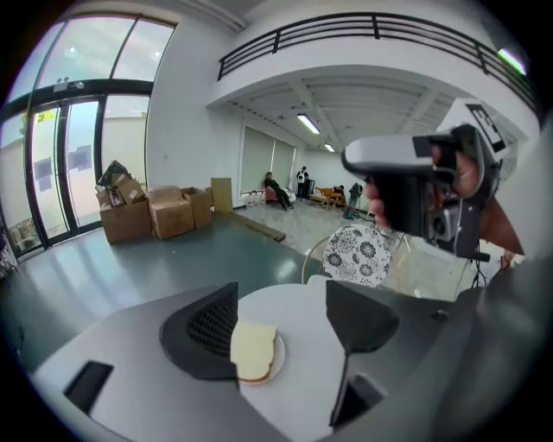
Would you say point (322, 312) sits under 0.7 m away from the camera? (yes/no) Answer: Yes
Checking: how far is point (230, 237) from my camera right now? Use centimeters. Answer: Roughly 192.0 cm
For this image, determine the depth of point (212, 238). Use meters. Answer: Roughly 1.812 m
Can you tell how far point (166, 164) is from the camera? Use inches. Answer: Roughly 78.9 in
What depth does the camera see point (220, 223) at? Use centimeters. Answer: Roughly 231.3 cm
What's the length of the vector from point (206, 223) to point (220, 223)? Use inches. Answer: Roughly 10.6 in
